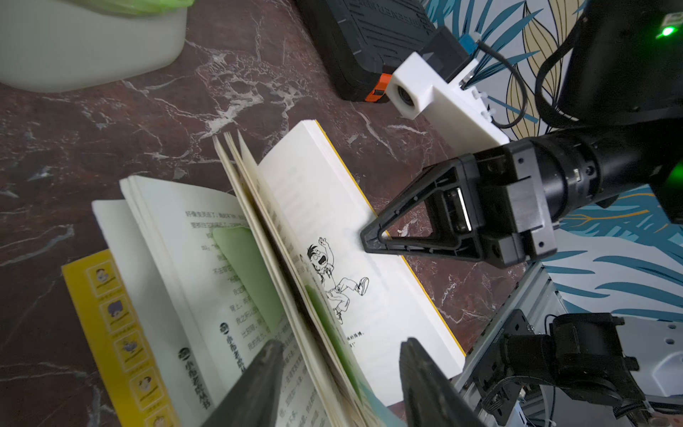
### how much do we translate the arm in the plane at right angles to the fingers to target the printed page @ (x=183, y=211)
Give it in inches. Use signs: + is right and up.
(-3.4, 1.2)

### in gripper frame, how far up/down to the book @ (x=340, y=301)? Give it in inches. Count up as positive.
-2.2

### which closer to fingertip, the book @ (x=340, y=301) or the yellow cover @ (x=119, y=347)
book

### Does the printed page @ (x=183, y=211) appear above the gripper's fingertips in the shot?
yes

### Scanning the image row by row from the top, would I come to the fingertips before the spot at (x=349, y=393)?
yes

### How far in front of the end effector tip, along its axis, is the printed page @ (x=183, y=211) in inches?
2.1

